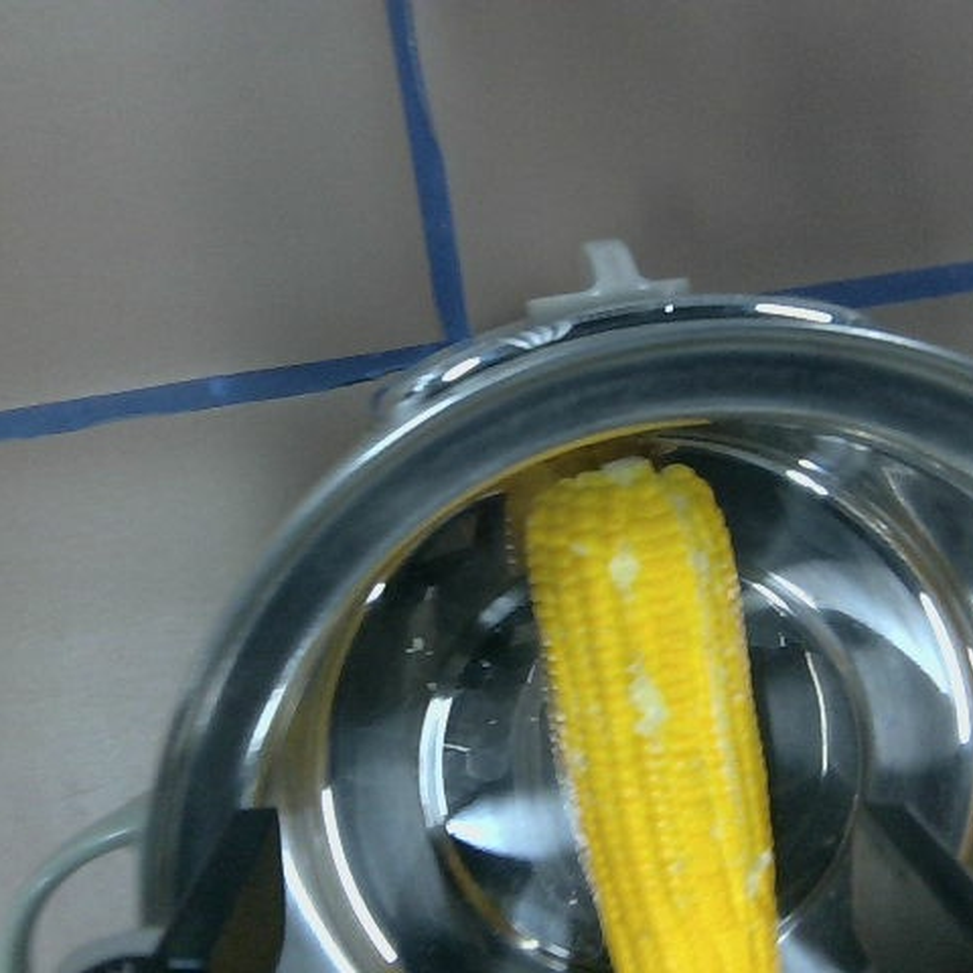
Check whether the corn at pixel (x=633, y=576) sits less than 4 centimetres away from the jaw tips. No
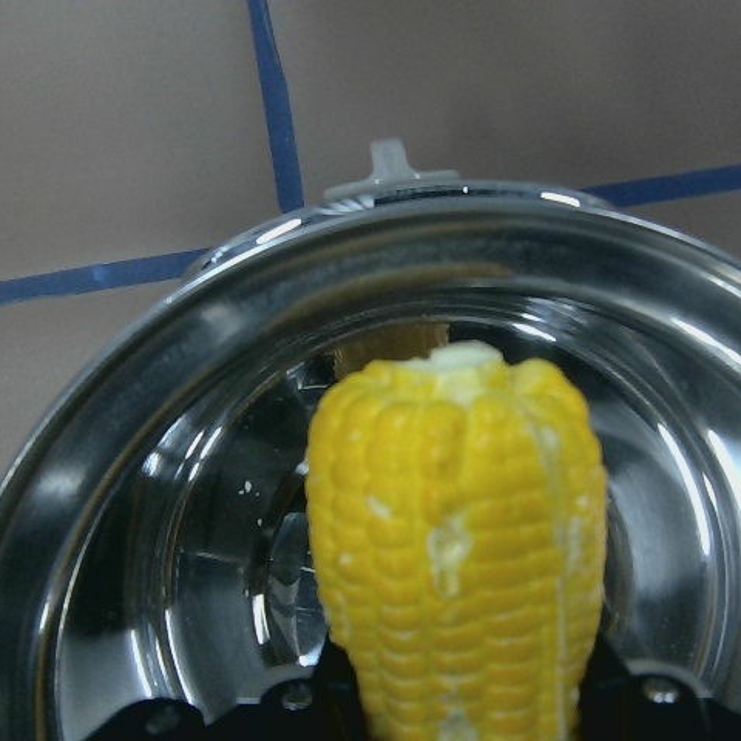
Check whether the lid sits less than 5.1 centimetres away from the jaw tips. No
